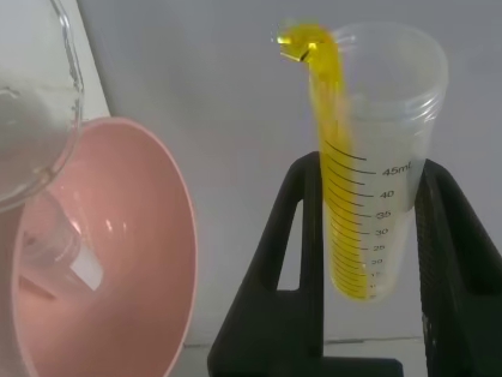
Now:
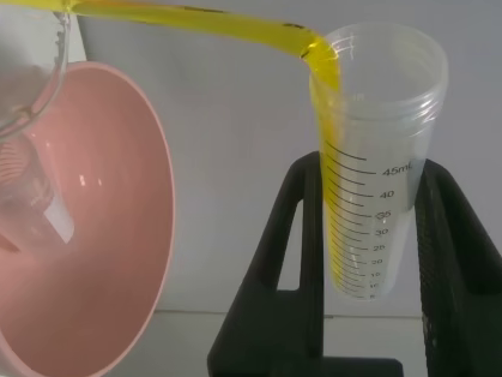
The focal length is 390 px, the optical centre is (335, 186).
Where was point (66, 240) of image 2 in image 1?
[94, 286]
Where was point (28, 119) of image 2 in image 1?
[49, 178]
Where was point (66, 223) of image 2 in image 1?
[95, 268]
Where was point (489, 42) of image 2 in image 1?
[487, 57]
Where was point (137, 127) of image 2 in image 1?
[155, 172]
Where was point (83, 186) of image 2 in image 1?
[109, 231]
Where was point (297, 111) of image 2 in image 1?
[307, 141]
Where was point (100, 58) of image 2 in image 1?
[119, 111]
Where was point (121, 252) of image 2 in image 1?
[148, 291]
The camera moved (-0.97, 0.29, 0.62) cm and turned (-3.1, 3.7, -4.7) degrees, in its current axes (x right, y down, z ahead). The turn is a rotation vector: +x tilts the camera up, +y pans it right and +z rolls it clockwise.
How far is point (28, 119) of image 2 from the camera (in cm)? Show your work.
Match in image 1: (49, 178)
Lens distortion: small
Without the rotation = (49, 178) rotated by (3.1, -3.7, 4.7) degrees = (10, 130)
Shift in x = 10 - 28 = -18 px
Pixels from centre = 10 - 335 = -325 px
Depth = (focal length * move right - pixels from centre * move ahead) / shift = (390 * (-0.97) - (-325) * 0.62) / (-18) = (-378.3 - (-201.5)) / (-18) = -176.8 / (-18) = 9.8 cm
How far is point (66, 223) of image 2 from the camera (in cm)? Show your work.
Match in image 1: (95, 268)
Lens distortion: small
Without the rotation = (95, 268) rotated by (3.1, -3.7, 4.7) degrees = (56, 228)
Shift in x = 56 - 66 = -10 px
Pixels from centre = 56 - 335 = -279 px
Depth = (focal length * move right - pixels from centre * move ahead) / shift = (390 * (-0.97) - (-279) * 0.62) / (-10) = (-378.3 - (-172.98)) / (-10) = -205.32 / (-10) = 20.5 cm
